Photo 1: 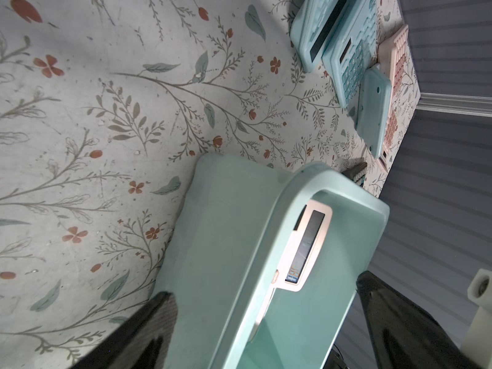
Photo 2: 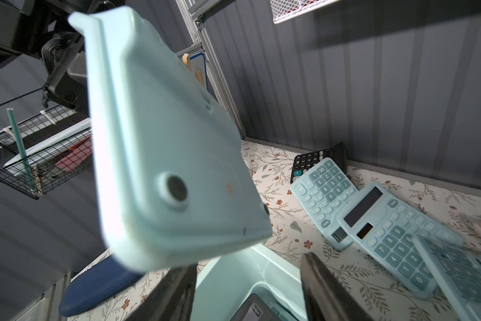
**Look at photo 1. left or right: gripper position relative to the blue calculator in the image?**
Left.

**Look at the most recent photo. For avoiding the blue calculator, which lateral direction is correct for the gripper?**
Left.

